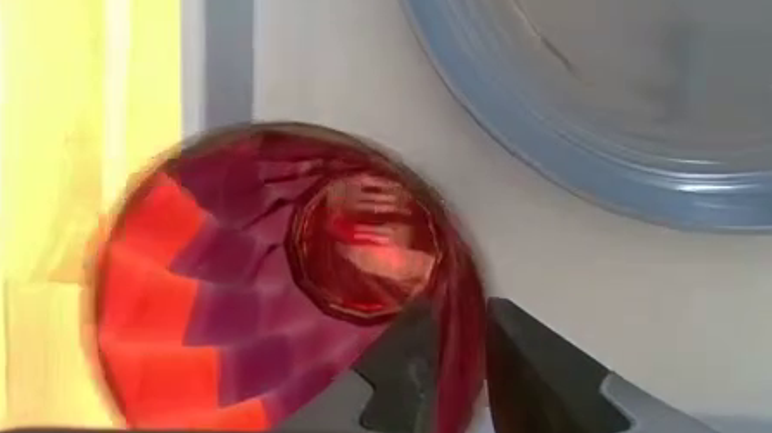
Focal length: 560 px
From the hand's current position, the plate @ (696, 56) is to the right.
In the end effector frame, the vertical misalignment between the approach axis and the plate @ (696, 56) is 4.4cm up.
Measured along the approach axis, the fingertips are short of the plate @ (696, 56) by 13.3cm.
